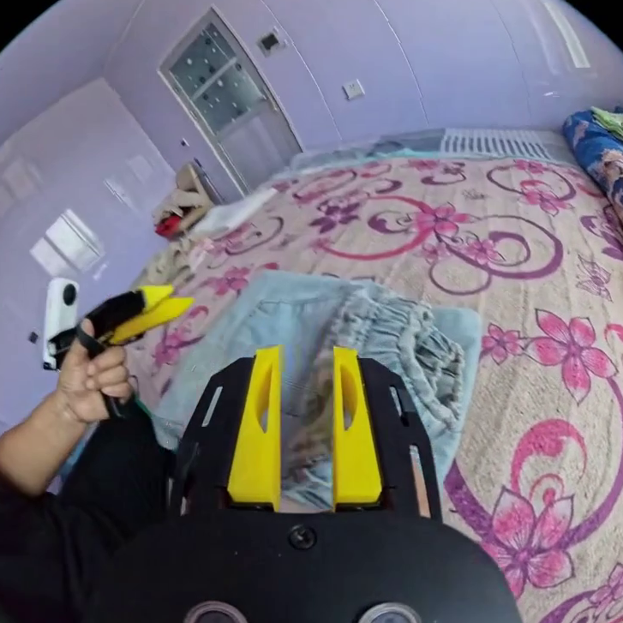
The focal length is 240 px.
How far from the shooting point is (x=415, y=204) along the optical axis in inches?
20.31

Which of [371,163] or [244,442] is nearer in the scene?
[244,442]

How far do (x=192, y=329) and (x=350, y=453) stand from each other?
52.1 centimetres

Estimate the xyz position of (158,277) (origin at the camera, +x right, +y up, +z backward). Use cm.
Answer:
(-49.0, 12.6, -69.3)

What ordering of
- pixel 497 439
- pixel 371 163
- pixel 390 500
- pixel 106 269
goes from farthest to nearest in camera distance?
1. pixel 106 269
2. pixel 371 163
3. pixel 497 439
4. pixel 390 500

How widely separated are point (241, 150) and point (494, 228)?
2.123 meters

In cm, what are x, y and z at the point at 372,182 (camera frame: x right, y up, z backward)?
(18.6, 40.7, -69.4)

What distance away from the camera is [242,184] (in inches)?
84.30

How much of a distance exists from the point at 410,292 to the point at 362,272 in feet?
0.336

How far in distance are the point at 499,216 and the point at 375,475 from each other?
54.7 centimetres

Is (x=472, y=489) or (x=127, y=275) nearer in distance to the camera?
(x=472, y=489)

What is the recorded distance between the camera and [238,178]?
2096 millimetres

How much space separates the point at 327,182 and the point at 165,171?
2.485 m

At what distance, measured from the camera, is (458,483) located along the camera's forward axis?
0.155 metres

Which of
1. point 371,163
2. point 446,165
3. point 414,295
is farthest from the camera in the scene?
point 371,163

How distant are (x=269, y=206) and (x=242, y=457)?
0.965 metres

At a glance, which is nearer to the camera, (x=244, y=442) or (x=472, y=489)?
(x=244, y=442)

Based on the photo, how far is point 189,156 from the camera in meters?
2.033

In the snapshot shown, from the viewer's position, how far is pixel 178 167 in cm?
222.7

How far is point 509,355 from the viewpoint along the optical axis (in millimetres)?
220

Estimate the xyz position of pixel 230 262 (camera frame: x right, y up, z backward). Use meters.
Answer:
(-0.240, 0.149, -0.694)

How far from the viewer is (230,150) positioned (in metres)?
1.861

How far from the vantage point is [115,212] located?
191.8 centimetres
